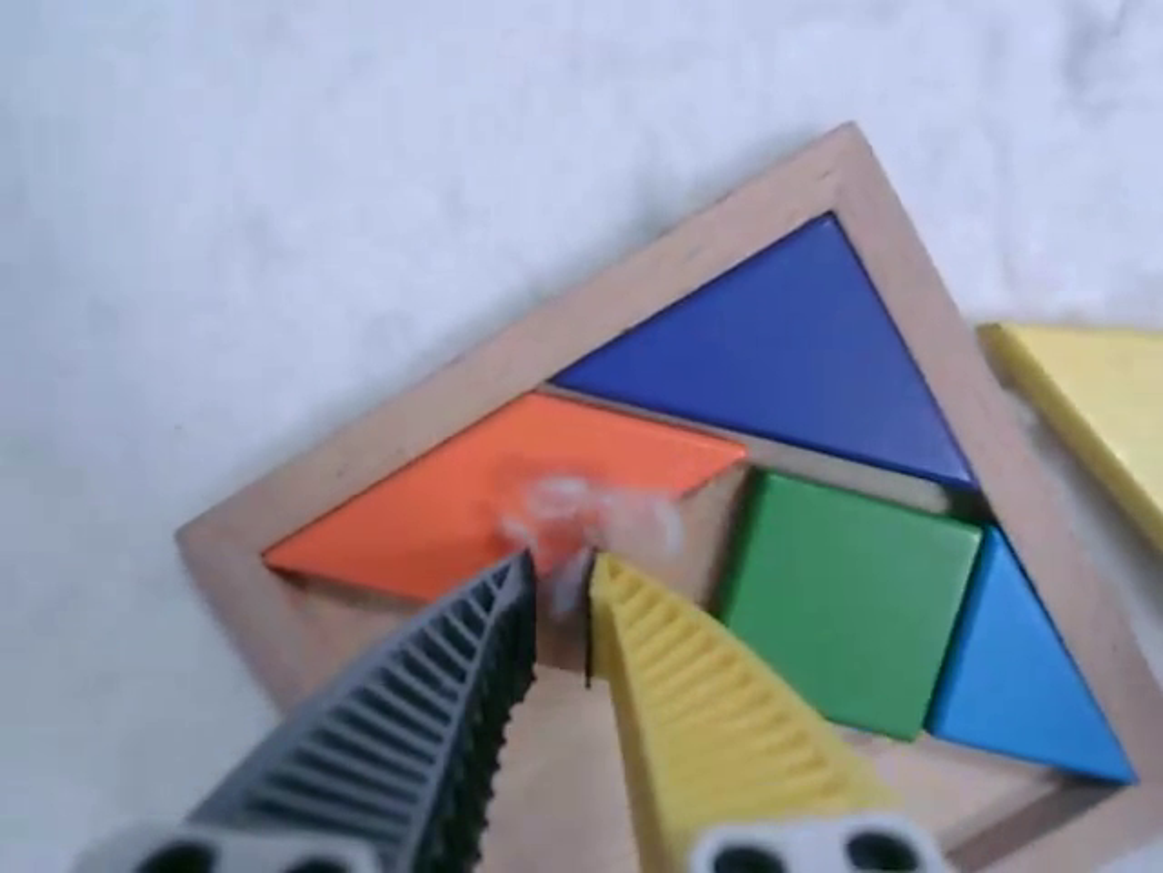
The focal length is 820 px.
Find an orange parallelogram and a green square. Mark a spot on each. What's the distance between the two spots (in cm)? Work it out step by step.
Orange parallelogram: at (457, 501), depth ≈ 12.4 cm
Green square: at (845, 602), depth ≈ 12.4 cm
Gap across the image ≈ 6.1 cm
Depth gap = 12.4 - 12.4 = 0.0 cm
Distance = sqrt(gap across the image^2 + depth gap^2) = sqrt(6.1^2 + 0.0^2) = 6.1 cm
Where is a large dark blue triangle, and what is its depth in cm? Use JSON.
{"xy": [782, 355], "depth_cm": 12.0}
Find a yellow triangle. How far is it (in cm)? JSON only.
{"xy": [1100, 402], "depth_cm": 12.5}
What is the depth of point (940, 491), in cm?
12.9
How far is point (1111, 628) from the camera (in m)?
0.127
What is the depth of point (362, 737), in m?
0.088
